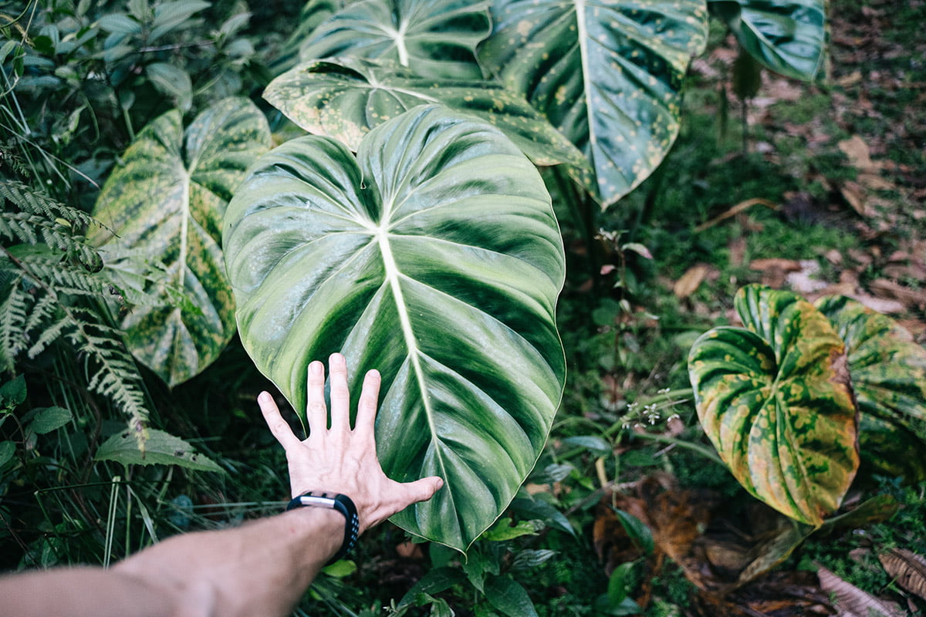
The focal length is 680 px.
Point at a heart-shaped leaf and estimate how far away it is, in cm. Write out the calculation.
Position in the image: (412, 299)
Edges: (330, 139), (512, 495)
Size in pixels = √((512 - 330)² + (495 - 139)²) = 400 px
Actual size ≈ 37.0 cm
Depth = focal length × actual size / size in pixels = 680 × 37.0 / 400 = 62.9 cm
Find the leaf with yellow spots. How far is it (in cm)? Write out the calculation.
Position in the image: (400, 92)
Edges: (269, 83), (583, 156)
Size in pixels = √((583 - 269)² + (156 - 83)²) = 322 px
Actual size ≈ 39.0 cm
Depth = focal length × actual size / size in pixels = 680 × 39.0 / 322 = 82.4 cm
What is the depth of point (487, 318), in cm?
62.6
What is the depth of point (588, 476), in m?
0.972
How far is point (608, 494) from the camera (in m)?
0.928
